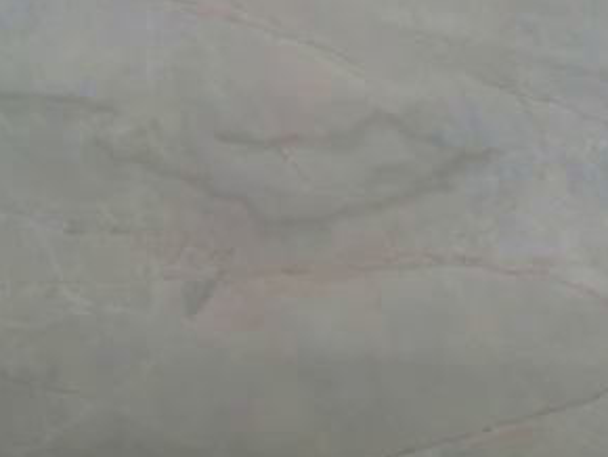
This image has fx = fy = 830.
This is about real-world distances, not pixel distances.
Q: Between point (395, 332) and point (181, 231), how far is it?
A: 5.4 centimetres
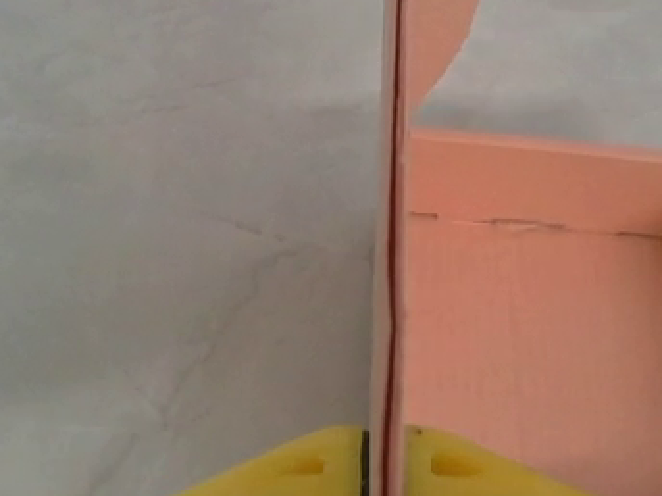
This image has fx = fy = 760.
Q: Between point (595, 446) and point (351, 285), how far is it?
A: 9.2 centimetres
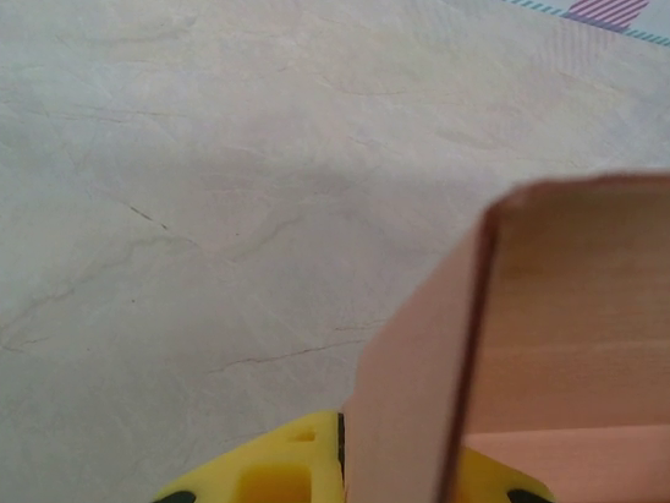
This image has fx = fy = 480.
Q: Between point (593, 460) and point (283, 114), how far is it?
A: 21.1 centimetres
